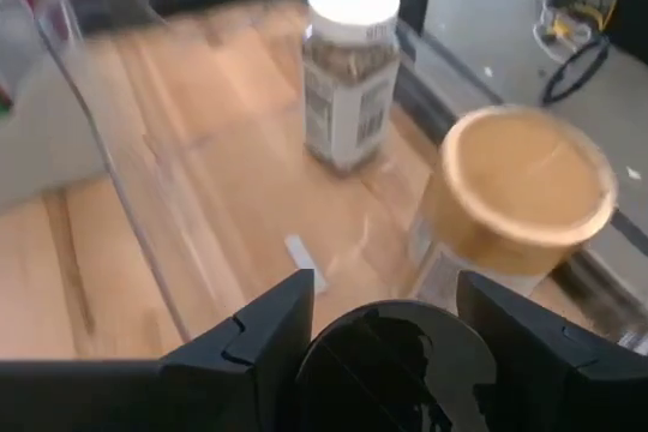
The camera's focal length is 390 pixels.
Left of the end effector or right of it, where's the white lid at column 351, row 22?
Left
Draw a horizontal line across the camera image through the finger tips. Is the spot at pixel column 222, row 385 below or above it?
Below
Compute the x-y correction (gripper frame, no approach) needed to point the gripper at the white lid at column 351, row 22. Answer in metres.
Left: 0.01 metres and up: 0.08 metres
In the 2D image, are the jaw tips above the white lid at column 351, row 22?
No
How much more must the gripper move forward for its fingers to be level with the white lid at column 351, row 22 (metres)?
~0.10 metres
